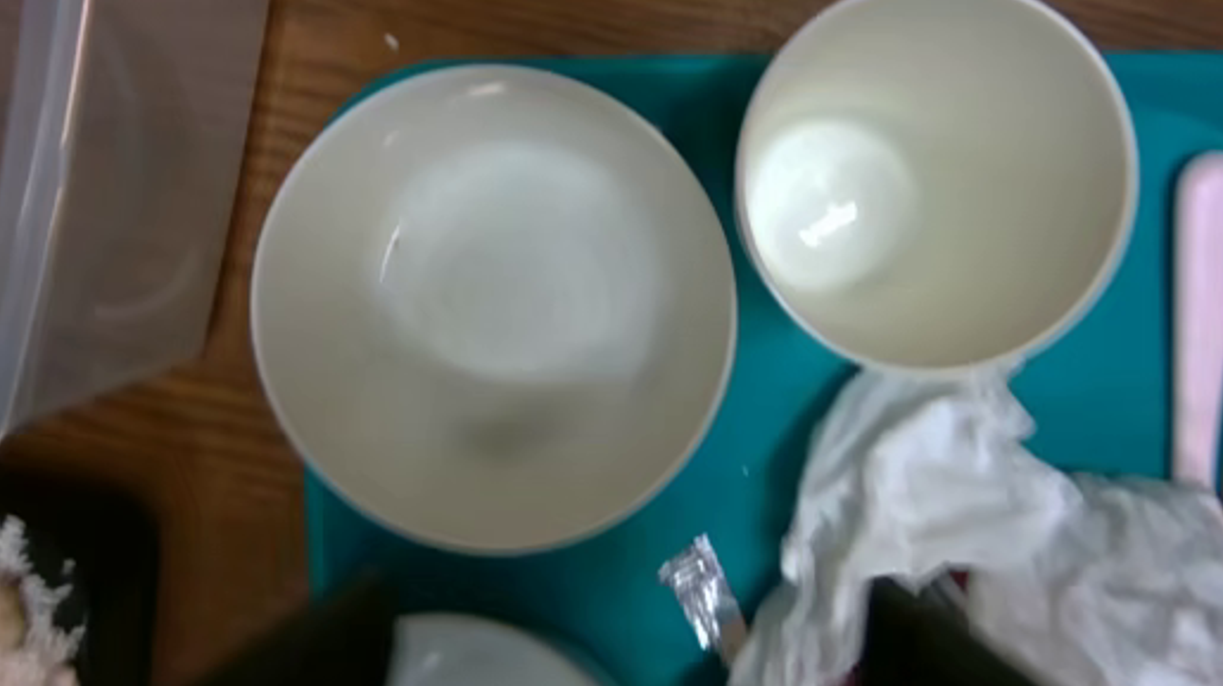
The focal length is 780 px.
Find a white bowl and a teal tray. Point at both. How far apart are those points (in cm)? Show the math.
White bowl: at (497, 309), depth: about 23.3 cm
Teal tray: at (1214, 103), depth: about 21.8 cm
Gap in the image plane: about 21.5 cm
Depth gap = 23.3 - 21.8 = 1.5 cm
Total distance = sqrt(gap in the image plane^2 + depth gap^2) = sqrt(21.5^2 + 1.5^2) = 21.6 cm
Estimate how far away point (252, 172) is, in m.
0.236
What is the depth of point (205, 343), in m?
0.242
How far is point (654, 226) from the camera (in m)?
0.217
